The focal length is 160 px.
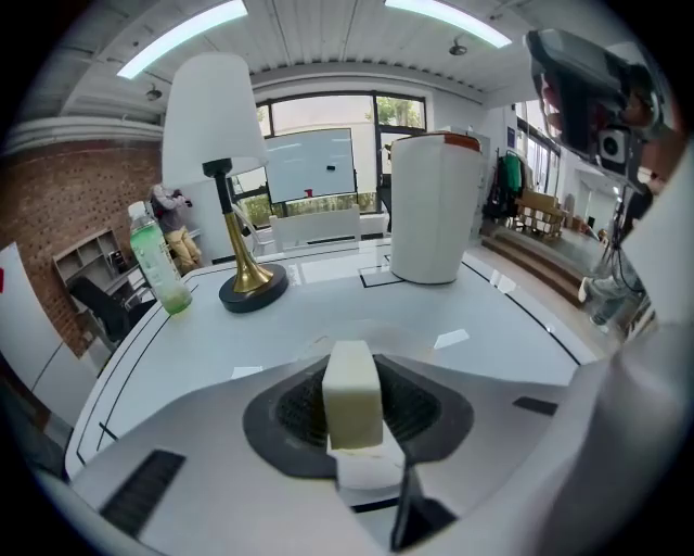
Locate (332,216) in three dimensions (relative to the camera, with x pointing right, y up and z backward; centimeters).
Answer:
(-6.6, 24.3, -63.0)

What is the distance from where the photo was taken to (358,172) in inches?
95.17

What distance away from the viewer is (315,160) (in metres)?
1.851

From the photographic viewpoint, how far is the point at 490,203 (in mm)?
2228

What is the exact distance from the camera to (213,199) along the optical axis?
206.7 cm

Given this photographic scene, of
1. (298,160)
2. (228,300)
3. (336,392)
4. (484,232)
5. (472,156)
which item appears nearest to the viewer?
(336,392)

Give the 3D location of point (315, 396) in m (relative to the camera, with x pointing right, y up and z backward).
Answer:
(-0.019, -0.068, -0.080)

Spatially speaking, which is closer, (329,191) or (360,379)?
(360,379)

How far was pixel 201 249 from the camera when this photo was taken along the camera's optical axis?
7.548 ft

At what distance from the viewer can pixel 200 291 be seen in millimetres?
301

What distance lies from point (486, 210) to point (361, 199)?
227.1 cm

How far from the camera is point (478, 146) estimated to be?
149mm

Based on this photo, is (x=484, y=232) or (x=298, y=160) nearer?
(x=298, y=160)

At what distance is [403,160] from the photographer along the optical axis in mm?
193

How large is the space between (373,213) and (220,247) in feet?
9.249

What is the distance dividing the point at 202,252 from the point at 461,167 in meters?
3.506

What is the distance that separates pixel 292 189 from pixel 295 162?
36.2 cm

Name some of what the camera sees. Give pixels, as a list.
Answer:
- white-shaded lamp [222, 163]
- green bottle [159, 261]
- tall white cylinder [437, 206]
